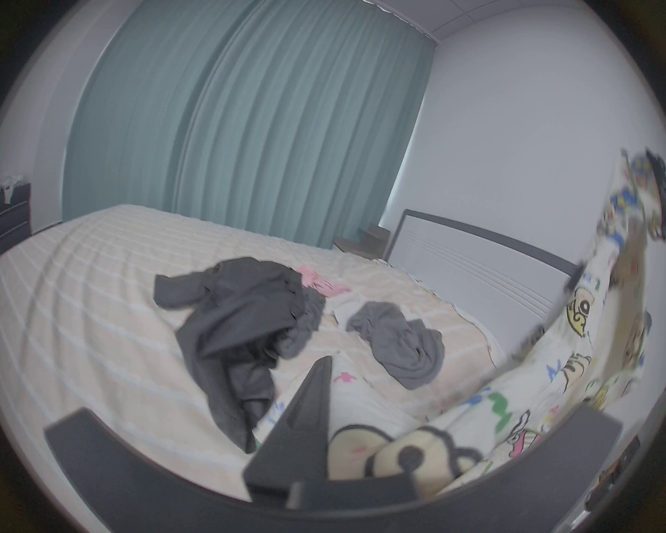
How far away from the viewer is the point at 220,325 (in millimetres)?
241

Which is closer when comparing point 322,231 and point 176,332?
point 176,332

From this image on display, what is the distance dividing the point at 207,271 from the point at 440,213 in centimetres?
119.4

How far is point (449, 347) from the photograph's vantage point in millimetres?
403

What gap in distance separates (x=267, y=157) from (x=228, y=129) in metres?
0.359

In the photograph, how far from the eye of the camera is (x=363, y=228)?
1659 mm

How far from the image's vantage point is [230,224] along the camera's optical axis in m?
1.253

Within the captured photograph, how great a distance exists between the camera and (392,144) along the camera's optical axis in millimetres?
1370

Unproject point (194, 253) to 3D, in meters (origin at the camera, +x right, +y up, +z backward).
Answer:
(-0.524, 0.046, -0.576)

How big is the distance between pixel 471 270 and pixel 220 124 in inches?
70.71

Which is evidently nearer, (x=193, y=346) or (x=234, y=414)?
(x=234, y=414)

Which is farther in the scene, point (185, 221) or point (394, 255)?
point (394, 255)

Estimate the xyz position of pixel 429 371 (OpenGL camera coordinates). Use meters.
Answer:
(0.221, -0.242, -0.341)

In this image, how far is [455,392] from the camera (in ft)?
1.045

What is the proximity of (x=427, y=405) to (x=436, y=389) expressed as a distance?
2.27 inches

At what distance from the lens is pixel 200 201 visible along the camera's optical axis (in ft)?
3.656

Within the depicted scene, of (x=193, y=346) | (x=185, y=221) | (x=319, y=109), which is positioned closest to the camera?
(x=193, y=346)

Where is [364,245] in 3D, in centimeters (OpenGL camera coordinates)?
(28.6, 17.3, -157.2)

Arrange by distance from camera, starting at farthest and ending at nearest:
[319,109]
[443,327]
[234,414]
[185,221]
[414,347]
[319,109], [185,221], [443,327], [414,347], [234,414]

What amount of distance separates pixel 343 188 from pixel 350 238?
465mm

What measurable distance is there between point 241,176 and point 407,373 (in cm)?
145.6

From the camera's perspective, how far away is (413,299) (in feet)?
1.954

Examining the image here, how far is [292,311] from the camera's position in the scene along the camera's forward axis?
1.149ft
